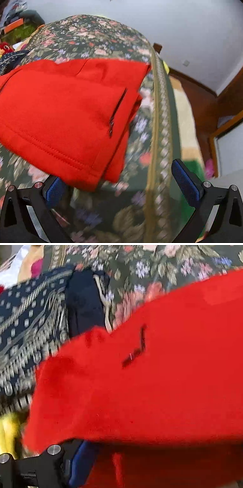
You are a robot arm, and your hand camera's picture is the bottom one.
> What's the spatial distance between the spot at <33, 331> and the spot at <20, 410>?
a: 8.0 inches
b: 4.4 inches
b
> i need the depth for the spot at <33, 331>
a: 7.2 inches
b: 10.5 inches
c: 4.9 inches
b
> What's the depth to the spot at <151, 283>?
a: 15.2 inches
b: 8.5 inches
b
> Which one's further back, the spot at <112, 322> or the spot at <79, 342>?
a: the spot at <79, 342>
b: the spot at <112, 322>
b
